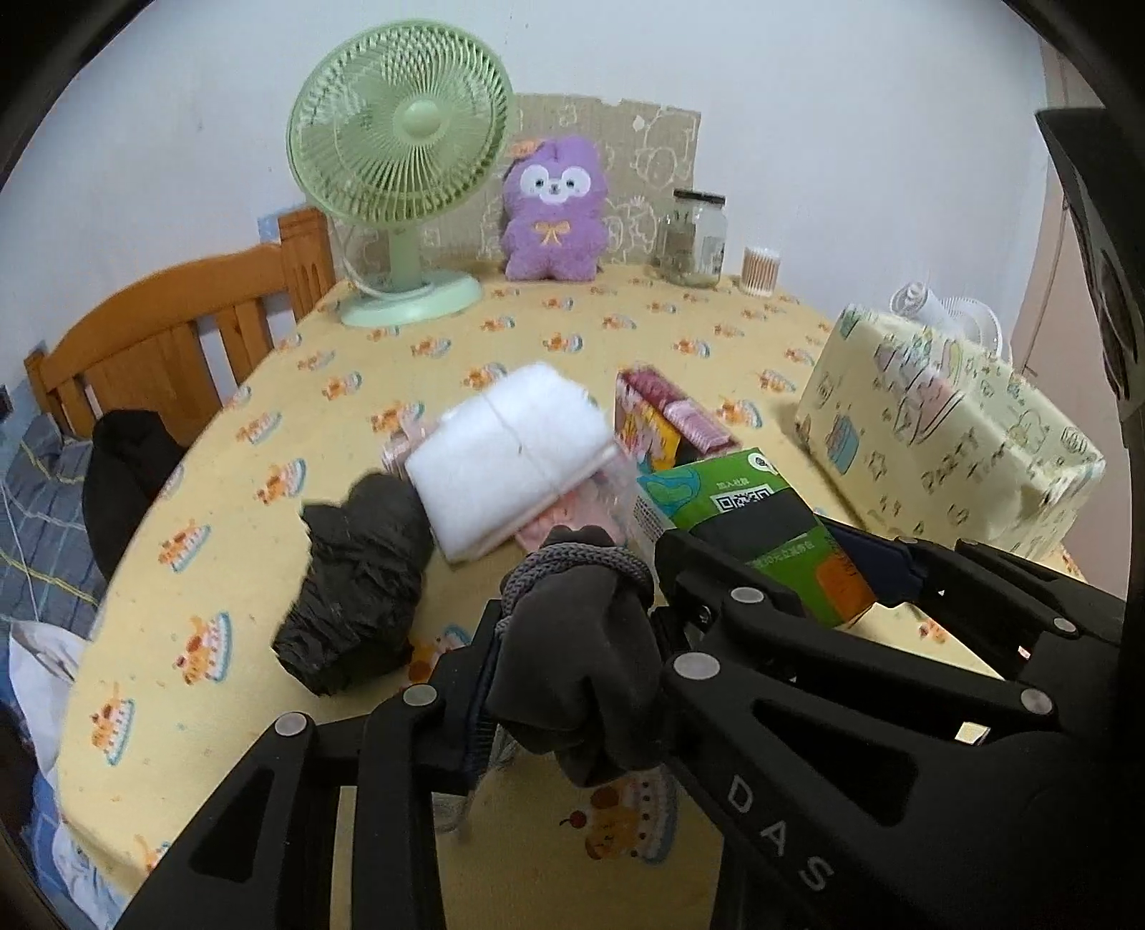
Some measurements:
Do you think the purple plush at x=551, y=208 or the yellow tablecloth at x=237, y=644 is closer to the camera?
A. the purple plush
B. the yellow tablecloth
B
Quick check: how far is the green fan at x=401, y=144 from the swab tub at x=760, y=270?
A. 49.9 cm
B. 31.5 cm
A
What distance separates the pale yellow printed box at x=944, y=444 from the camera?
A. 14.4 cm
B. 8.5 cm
A
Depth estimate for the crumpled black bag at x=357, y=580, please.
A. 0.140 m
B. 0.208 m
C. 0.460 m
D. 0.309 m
A
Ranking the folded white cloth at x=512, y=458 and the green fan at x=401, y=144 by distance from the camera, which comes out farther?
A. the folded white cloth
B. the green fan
B
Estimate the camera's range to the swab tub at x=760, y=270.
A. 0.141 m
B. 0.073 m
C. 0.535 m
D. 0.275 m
C
